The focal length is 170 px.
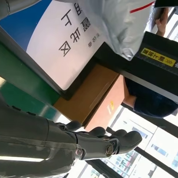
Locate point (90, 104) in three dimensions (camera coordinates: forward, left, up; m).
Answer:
(0.454, -0.006, -0.042)

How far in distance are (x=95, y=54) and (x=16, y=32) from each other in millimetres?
248

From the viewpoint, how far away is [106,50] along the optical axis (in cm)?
46.2

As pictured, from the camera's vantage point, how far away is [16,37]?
0.259 m

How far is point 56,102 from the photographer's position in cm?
47.2

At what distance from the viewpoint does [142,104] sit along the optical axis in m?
1.059

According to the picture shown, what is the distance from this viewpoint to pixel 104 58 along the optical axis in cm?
45.6

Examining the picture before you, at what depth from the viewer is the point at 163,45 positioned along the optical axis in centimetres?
42.1

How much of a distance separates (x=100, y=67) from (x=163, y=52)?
17.5 cm

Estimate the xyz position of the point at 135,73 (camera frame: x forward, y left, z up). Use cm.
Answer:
(42.3, -12.1, 4.1)

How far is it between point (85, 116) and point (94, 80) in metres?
0.105

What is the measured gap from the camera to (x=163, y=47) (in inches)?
16.55

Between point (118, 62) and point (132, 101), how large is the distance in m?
0.709

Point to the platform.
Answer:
(53, 41)

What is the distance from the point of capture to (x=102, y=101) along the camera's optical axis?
0.462 metres
